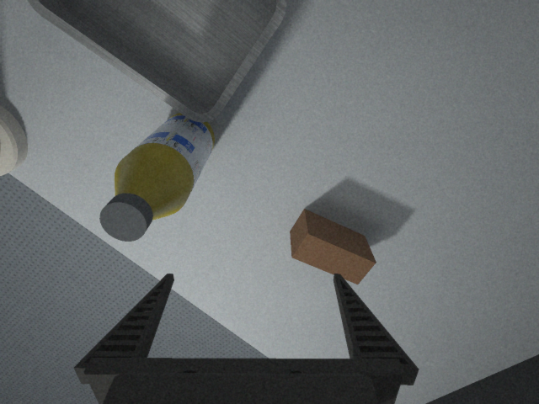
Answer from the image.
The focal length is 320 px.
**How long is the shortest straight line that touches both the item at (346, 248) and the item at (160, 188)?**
about 135 millimeters

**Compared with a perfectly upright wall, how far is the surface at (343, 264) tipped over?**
about 90°

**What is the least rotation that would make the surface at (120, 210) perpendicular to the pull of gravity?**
about 0°

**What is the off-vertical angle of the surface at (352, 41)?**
about 90°

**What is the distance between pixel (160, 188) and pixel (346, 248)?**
about 229 millimeters

